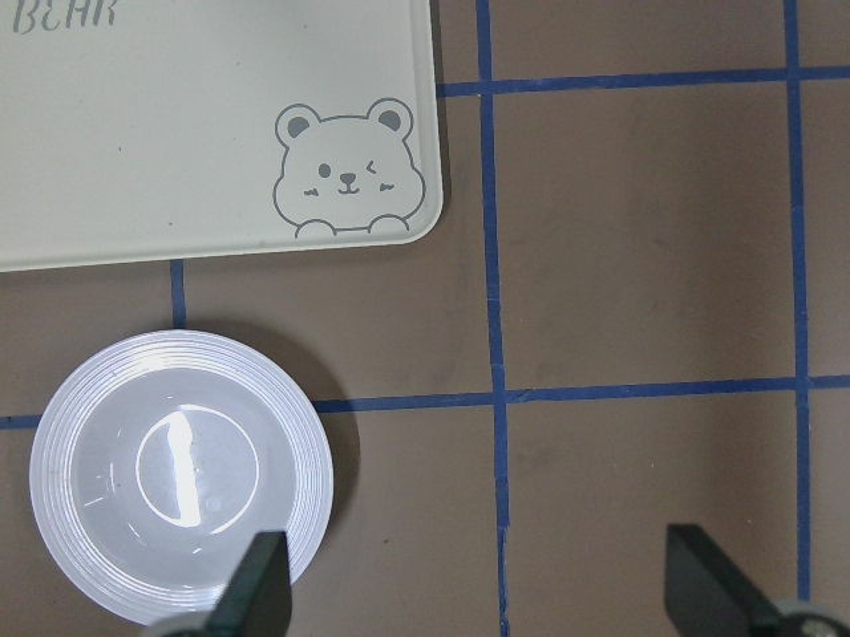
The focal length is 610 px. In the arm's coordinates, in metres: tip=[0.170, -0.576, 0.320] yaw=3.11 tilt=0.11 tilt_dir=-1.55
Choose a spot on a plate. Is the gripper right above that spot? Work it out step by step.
Plate: pixel (178, 445)
Where the gripper would land: (447, 400)
Offset right in the picture ≈ -0.209 m
Offset up in the picture ≈ -0.032 m
Picture right, in the arm's axes = (cos(yaw), sin(yaw)) = (cos(3.11), sin(3.11)) = (-1.000, 0.032)
Picture up, in the arm's axes = (-sin(yaw), cos(yaw)) = (-0.032, -1.000)
Move = offset right × picture right + offset up × picture up = -0.209 × (-1.000, 0.032) + (-0.032) × (-0.032, -1.000) = (0.210, 0.025) m
New position = tip + move = (0.170, -0.576) + (0.210, 0.025) = (0.380, -0.551) m
Length of the move = √(0.210² + 0.025²) = 0.211 m
Lined up (within 0.02 m)? 0.211 ≥ 0.02, so no
